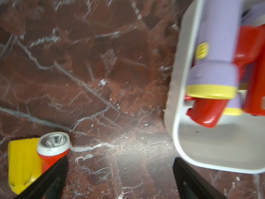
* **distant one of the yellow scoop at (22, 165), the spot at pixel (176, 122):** The yellow scoop at (22, 165)
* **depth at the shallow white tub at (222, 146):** 224 mm
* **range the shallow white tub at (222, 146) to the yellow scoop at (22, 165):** 355 mm
